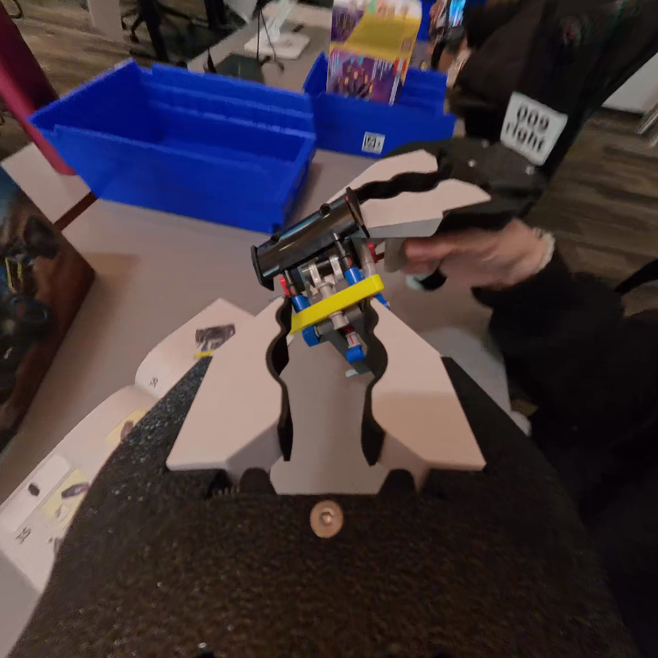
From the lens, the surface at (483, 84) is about 0.670 meters away.
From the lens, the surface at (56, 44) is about 2.402 meters away.
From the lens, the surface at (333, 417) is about 0.271 meters away.
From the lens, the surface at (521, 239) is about 0.205 meters away.
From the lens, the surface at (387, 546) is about 0.047 meters away.
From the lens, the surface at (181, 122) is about 0.470 meters away.
